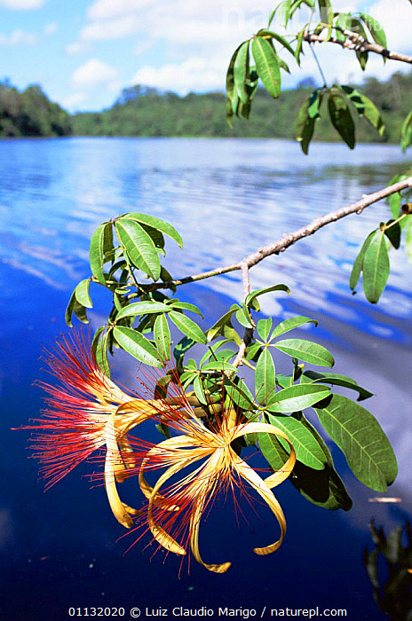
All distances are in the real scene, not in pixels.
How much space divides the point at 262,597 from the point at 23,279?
2.23 m

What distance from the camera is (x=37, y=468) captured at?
1.17 metres

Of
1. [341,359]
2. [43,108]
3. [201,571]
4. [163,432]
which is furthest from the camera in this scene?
[43,108]

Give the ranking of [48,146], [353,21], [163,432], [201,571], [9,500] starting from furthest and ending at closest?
[48,146], [353,21], [9,500], [201,571], [163,432]

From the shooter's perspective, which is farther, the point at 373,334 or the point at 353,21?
the point at 373,334

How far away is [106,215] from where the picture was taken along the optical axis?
14.0ft

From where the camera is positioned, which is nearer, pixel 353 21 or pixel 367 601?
pixel 367 601

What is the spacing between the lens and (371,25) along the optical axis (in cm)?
133

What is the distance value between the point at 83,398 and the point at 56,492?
527mm

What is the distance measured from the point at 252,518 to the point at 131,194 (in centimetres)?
499

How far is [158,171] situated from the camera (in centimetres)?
868

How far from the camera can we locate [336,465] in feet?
4.00

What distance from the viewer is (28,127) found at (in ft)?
115

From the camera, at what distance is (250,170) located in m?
9.13

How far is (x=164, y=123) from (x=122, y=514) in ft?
141

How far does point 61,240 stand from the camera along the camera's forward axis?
11.2 feet

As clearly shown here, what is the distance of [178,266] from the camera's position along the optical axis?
2885mm

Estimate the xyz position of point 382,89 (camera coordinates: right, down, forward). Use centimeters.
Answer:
(1281, -1610, 3444)

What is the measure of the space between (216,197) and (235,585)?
5.08 metres

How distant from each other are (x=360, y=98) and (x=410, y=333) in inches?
41.6

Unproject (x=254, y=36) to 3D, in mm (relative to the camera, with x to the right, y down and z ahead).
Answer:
(107, -608, 1052)

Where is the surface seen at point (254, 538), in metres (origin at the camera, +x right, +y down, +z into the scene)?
(0.10, 0.47, 0.98)

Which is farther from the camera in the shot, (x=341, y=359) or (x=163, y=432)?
(x=341, y=359)
